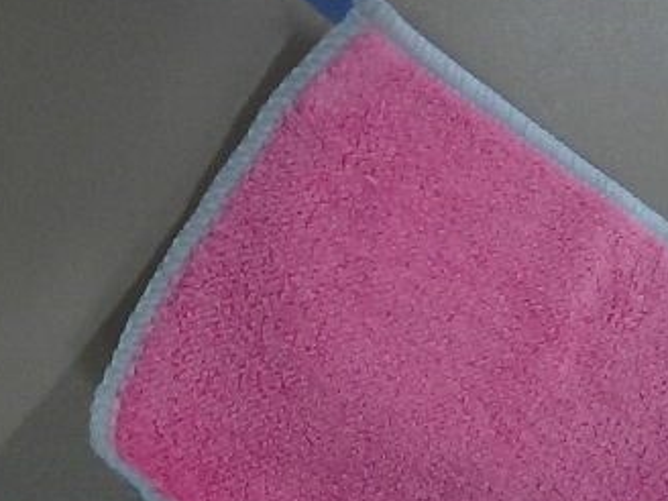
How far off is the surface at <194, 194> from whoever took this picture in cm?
22.2 centimeters
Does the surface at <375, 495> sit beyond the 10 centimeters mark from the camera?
yes
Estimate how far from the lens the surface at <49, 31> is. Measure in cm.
21.0 centimeters
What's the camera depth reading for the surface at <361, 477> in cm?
23.6 centimeters
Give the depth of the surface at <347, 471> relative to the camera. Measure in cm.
23.5 centimeters
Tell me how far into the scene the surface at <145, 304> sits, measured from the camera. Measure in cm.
21.9 centimeters
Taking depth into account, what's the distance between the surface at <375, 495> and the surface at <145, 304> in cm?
7.5 centimeters
